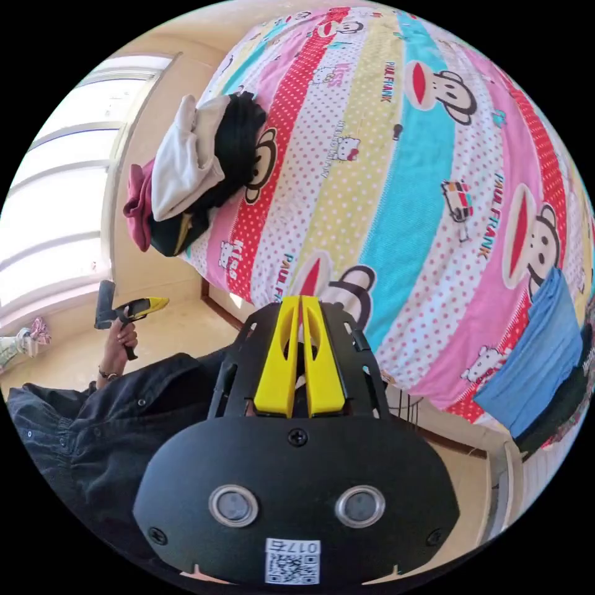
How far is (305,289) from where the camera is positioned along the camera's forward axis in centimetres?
22.9

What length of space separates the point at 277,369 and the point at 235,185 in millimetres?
305

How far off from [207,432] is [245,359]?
36 mm

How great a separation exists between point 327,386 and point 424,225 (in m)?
0.186

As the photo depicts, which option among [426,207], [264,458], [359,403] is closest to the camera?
[264,458]

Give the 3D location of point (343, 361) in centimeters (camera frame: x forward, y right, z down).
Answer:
(7.4, 2.0, 2.6)

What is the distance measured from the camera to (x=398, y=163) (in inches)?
5.43

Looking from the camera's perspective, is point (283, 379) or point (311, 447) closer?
point (311, 447)

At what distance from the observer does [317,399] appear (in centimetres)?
6.1

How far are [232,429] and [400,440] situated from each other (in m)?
0.055

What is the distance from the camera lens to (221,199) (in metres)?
0.264

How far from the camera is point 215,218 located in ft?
0.986

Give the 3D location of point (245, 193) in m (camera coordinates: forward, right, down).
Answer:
(0.250, -0.088, -0.186)

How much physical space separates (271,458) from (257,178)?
0.319m

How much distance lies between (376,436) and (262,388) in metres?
0.046

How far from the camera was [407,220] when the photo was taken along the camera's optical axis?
5.98 inches

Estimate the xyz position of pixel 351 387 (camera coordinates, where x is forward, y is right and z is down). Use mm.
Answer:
(64, 22, 34)

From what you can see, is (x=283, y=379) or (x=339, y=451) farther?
(x=283, y=379)

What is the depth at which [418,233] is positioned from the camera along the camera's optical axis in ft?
0.489

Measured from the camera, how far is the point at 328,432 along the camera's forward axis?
45mm

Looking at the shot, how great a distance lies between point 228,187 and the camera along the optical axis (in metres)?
0.246

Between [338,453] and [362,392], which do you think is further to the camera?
[362,392]

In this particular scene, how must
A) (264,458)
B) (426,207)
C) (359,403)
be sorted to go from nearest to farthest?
(264,458), (359,403), (426,207)
